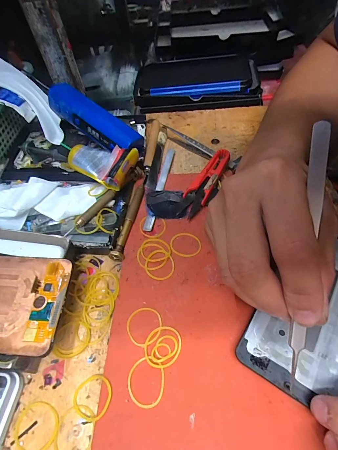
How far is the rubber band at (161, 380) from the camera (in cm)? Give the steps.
Edge pixels: (144, 357), (144, 408)
Real span across the view ≈ 3.5 cm
Apparent span = 408 − 357 = 51 px
Focal length ≈ 250 px
Distance from the camera = focal length × real span ÷ apparent span = 250 × 3.5 ÷ 51 = 17.2 cm
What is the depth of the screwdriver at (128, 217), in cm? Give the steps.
Edge pixels: (141, 182), (115, 261)
Real span across the view ≈ 8.4 cm
Apparent span = √((141 − 115)² + (261 − 182)²) = 83 px
Distance from the camera = focal length × real span ÷ apparent span = 250 × 8.4 ÷ 83 = 25.3 cm
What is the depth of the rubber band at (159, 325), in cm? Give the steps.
Edge pixels: (155, 309), (130, 340)
Real span across the view ≈ 3.0 cm
Apparent span = √((155 − 130)² + (340 − 309)²) = 40 px
Distance from the camera = focal length × real span ÷ apparent span = 250 × 3.0 ÷ 40 = 18.8 cm
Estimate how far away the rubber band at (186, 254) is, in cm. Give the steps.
Edge pixels: (169, 245), (201, 245)
Real span across the view ≈ 3.0 cm
Apparent span = 201 − 169 = 32 px
Distance from the camera = focal length × real span ÷ apparent span = 250 × 3.0 ÷ 32 = 23.4 cm
